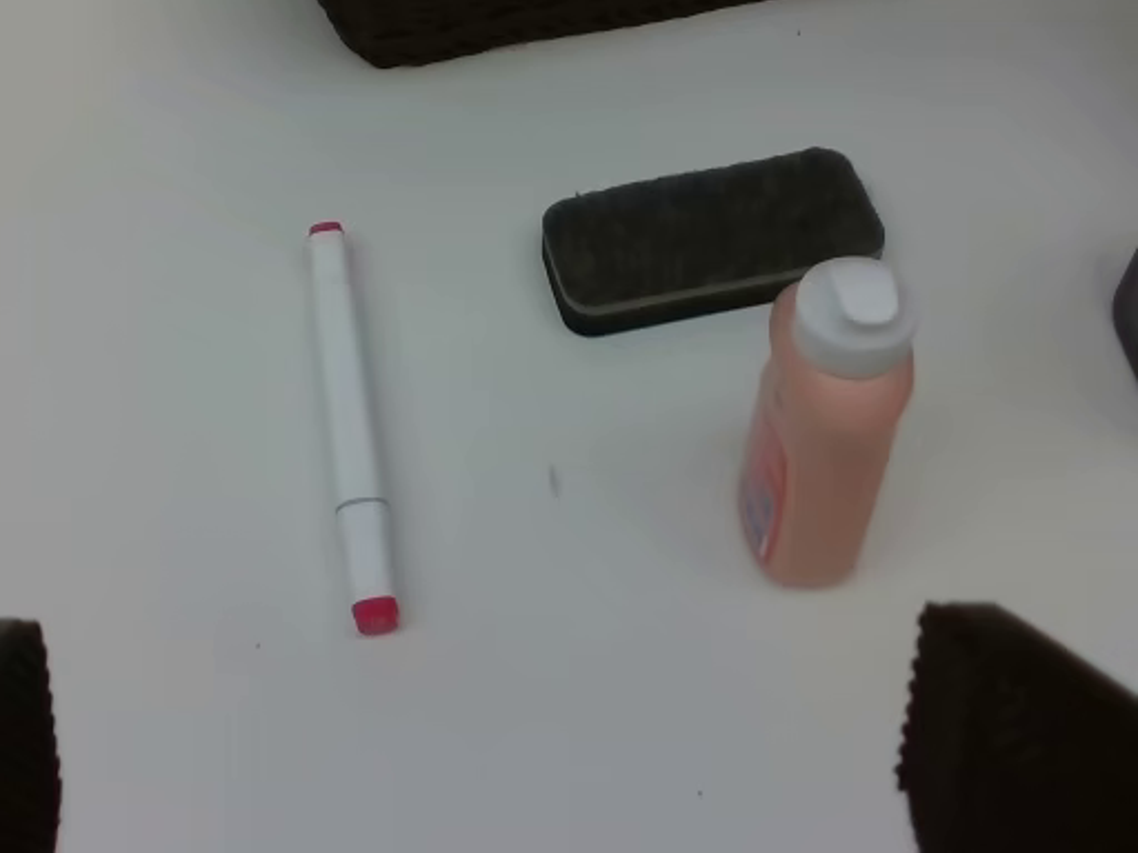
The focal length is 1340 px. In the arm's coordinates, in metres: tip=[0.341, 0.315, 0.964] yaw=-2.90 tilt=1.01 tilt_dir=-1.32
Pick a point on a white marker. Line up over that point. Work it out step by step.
White marker: pixel (350, 432)
Going straight down, the gripper lands: below the image
Error right in the image ≈ -0.036 m
Error up in the image ≈ 0.166 m
Image right, in the arm's axes = (cos(yaw), sin(yaw)) = (cos(-2.90), sin(-2.90)) = (-0.971, -0.239)
Image up, in the arm's axes = (-sin(yaw), cos(yaw)) = (0.239, -0.971)
Move = error right * image right + error up * image up = -0.036 * (-0.971, -0.239) + 0.166 * (0.239, -0.971) = (0.075, -0.153) m
New position = tip + move = (0.341, 0.315) + (0.075, -0.153) = (0.416, 0.162) m
Distance to move = sqrt(0.075^2 + (-0.153)^2) = 0.170 m
Already lined up (within 0.02 m)? 0.170 >= 0.02, so no
